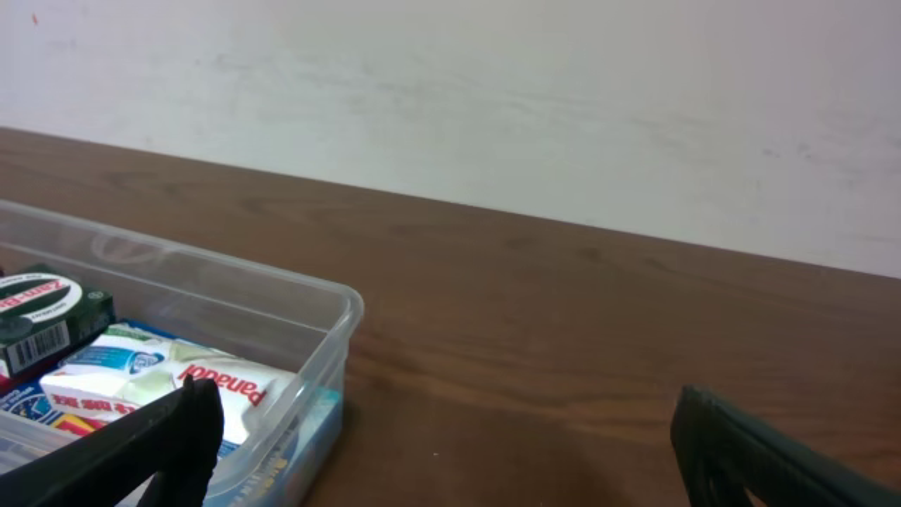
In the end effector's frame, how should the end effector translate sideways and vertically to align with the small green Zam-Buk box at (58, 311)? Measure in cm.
Left by 23 cm; down by 7 cm
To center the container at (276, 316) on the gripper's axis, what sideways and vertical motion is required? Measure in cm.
Left by 11 cm; down by 8 cm
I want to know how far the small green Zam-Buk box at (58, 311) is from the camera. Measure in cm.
~27 cm
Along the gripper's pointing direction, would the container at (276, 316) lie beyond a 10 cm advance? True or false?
True
